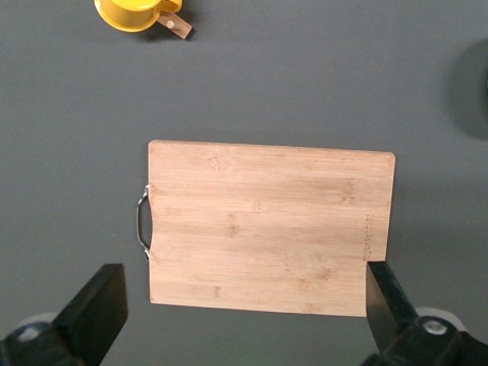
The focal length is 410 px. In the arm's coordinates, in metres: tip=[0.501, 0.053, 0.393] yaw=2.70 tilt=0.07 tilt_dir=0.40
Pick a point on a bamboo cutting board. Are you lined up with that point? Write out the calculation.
Bamboo cutting board: pixel (264, 229)
Where the gripper would land: (278, 138)
Offset right in the image ≈ -0.022 m
Offset up in the image ≈ -0.126 m
Image right, in the arm's axes = (cos(yaw), sin(yaw)) = (cos(2.70), sin(2.70)) = (-0.904, 0.427)
Image up, in the arm's axes = (-sin(yaw), cos(yaw)) = (-0.427, -0.904)
Move = offset right · image right + offset up · image up = -0.022 · (-0.904, 0.427) + (-0.126) · (-0.427, -0.904) = (0.074, 0.105) m
Target = tip + move = (0.501, 0.053) + (0.074, 0.105) = (0.575, 0.158) m
Length of the move = √(0.074² + 0.105²) = 0.128 m
Lined up (within 0.02 m)? 0.128 ≥ 0.02, so no
